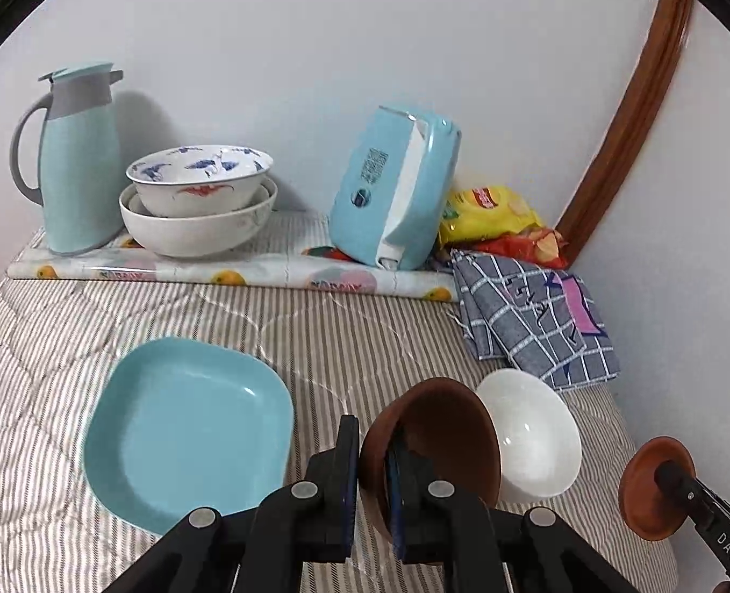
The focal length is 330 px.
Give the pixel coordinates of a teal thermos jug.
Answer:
(78, 162)

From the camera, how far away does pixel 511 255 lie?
0.466 meters

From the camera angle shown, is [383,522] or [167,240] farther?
[167,240]

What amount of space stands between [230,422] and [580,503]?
34.9 cm

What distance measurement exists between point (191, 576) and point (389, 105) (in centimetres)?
42.2

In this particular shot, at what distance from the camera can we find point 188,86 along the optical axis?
337 mm

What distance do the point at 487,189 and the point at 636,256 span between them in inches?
12.69

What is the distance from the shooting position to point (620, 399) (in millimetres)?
468

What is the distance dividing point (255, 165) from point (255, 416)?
31.5cm

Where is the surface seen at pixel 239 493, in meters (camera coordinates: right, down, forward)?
(-0.085, 0.128, 0.180)

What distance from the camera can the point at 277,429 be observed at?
208mm

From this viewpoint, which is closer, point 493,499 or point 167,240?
point 493,499

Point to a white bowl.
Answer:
(533,441)

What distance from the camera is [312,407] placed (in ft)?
0.852

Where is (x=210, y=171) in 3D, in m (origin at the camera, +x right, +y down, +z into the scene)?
(-0.211, -0.179, 0.402)

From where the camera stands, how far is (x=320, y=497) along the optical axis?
0.068m

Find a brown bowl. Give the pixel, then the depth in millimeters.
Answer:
(444,436), 124 millimeters

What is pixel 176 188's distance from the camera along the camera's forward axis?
0.889 feet

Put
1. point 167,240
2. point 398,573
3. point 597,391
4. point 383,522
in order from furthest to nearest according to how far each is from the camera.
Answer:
point 597,391, point 167,240, point 398,573, point 383,522

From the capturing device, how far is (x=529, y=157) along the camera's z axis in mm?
512
